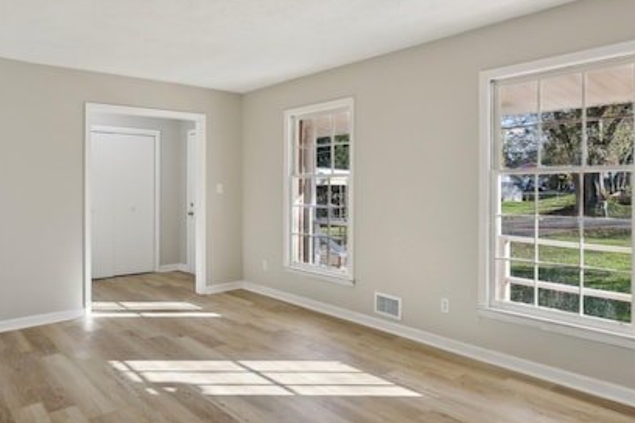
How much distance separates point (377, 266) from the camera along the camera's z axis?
4.61m

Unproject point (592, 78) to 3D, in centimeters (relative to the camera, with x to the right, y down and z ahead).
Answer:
(179, -87, 322)

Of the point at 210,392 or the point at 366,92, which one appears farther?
the point at 366,92

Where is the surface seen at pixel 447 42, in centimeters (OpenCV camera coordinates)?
(105, -137, 393)

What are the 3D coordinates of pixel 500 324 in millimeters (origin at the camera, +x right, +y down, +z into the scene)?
(1351, 832, 3684)

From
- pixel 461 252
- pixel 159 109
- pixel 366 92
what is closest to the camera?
pixel 461 252

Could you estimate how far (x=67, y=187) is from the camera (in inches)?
189

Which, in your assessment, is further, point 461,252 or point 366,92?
point 366,92

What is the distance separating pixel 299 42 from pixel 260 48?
1.26 feet

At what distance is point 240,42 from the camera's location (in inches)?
159

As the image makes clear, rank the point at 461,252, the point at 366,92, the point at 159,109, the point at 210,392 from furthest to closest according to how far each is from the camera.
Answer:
the point at 159,109 → the point at 366,92 → the point at 461,252 → the point at 210,392

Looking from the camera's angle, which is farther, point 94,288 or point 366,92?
point 94,288

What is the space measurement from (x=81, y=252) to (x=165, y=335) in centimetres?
140

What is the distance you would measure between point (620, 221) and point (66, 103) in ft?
15.9

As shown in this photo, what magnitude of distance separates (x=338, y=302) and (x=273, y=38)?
8.74 feet

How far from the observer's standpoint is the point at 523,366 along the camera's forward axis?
356cm

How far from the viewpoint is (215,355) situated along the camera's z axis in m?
3.88

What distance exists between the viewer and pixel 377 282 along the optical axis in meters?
4.61

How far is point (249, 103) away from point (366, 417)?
430cm

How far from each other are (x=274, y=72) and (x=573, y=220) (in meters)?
3.20

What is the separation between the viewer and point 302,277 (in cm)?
546

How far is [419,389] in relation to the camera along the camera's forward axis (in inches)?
128

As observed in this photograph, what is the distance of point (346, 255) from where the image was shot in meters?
5.03
